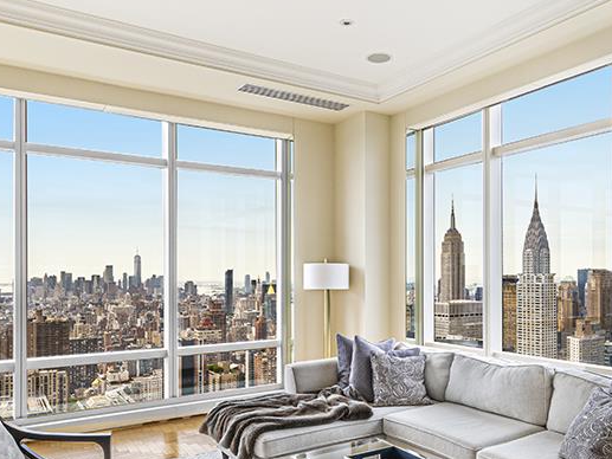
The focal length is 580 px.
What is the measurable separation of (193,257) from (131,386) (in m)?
1.37

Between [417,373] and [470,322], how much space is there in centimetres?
110

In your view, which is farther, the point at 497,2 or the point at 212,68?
the point at 212,68

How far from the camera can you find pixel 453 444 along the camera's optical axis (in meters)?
3.29

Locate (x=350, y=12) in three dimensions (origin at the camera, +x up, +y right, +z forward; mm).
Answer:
(1488, 339, 4134)

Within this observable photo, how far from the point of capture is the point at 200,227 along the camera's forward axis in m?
5.98

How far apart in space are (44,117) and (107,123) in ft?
1.70

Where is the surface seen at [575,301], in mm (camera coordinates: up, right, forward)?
(-549, 2060, 4166)

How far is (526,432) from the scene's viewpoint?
3.37 metres

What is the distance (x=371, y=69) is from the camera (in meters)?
5.22

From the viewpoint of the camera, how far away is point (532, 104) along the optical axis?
4738 millimetres

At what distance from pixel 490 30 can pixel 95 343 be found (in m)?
4.29

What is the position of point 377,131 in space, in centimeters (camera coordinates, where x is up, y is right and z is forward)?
(99, 77, 604)

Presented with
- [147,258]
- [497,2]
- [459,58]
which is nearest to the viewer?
[497,2]

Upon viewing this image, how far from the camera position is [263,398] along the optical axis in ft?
13.9

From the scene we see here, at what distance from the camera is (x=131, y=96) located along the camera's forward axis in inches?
218

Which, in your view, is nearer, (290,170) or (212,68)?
(212,68)

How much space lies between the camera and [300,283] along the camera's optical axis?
20.4 feet

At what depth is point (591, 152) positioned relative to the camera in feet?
13.7

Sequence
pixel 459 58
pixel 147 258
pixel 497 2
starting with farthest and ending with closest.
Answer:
pixel 147 258
pixel 459 58
pixel 497 2

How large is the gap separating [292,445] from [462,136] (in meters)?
3.34

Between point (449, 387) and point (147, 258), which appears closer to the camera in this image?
point (449, 387)

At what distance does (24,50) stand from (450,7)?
3.16 meters
